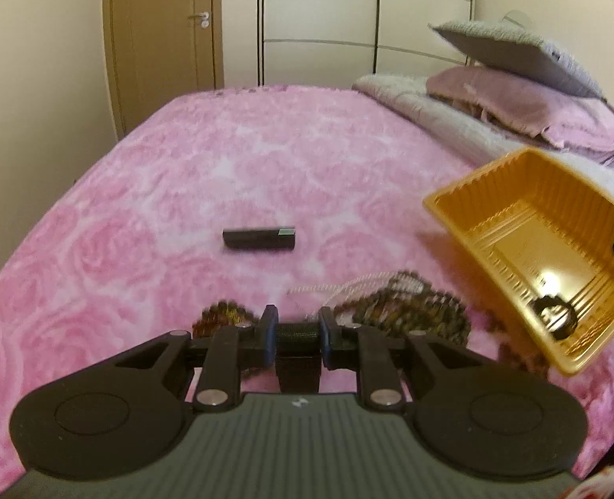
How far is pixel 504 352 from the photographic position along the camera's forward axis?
0.662 ft

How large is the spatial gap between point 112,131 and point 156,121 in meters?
1.617

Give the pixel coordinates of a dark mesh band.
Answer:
[297,334]

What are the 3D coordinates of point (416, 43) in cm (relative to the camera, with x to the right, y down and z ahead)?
(88.3, -161.7, 181.0)

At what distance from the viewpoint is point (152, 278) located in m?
0.250

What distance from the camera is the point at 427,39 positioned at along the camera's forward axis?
1792 mm

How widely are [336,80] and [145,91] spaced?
1.440 meters

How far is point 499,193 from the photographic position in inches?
13.13

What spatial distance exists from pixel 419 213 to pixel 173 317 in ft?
1.105

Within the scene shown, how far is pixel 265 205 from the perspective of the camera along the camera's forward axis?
0.385m

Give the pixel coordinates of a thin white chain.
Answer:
(339, 290)

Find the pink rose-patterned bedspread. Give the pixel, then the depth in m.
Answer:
(248,155), 0.527 m

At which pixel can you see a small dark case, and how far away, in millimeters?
(259, 239), 298 millimeters

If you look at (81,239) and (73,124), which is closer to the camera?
(81,239)

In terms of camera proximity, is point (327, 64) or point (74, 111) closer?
point (74, 111)

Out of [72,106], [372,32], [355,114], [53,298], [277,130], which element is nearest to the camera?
[53,298]

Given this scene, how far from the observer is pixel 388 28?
1.728m

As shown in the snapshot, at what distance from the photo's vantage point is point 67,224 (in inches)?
11.80

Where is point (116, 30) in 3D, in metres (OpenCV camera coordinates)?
(-1.370, -1.575, 1.349)

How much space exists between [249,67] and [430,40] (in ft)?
4.795

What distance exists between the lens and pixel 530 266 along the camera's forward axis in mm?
273
